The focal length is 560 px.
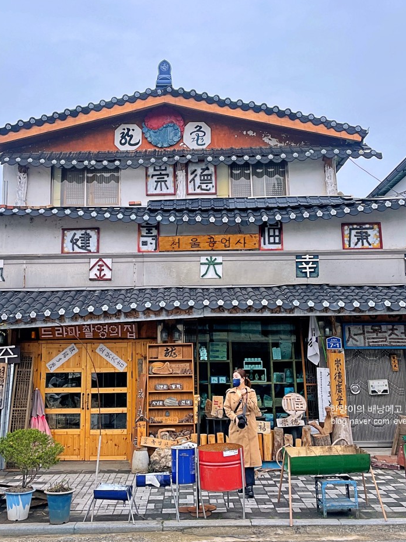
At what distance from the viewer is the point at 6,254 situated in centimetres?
1316

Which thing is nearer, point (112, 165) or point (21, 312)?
point (21, 312)

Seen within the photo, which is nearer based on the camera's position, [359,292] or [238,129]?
[359,292]

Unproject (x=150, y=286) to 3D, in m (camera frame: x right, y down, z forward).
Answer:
(-1.24, 0.36, 12.97)

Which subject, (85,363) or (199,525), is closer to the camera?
(199,525)

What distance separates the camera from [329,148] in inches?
569

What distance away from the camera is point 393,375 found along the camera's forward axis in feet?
43.2

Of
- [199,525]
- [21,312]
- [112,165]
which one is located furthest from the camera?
[112,165]

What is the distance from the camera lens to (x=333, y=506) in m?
8.55

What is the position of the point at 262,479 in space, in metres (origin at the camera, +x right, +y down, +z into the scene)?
(1.18, 4.12, 11.18)

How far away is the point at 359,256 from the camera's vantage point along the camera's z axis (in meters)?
13.3

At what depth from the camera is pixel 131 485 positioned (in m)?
9.41

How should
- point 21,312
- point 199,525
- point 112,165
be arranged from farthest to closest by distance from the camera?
point 112,165 > point 21,312 > point 199,525

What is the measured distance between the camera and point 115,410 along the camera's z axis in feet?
41.8

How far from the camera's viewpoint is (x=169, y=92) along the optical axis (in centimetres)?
1465

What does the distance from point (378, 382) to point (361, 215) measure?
155 inches

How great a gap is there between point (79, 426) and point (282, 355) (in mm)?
4955

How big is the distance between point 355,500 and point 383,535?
36.7 inches

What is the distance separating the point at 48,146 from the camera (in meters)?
15.0

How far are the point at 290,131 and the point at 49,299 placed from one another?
7.67 m

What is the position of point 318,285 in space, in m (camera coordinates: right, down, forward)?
(2.69, 0.33, 13.13)

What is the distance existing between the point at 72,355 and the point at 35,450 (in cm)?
431

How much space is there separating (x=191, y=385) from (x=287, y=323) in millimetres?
2781
